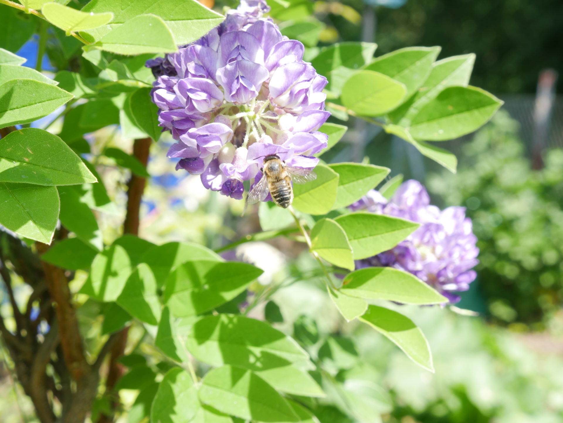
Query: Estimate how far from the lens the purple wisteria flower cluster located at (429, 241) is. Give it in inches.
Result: 8.7 in
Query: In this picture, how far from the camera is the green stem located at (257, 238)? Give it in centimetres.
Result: 21.6 cm
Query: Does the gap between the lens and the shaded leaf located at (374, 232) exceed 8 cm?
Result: Yes
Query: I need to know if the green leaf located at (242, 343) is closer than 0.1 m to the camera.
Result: No
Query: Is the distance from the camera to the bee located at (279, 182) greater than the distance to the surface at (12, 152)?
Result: Yes
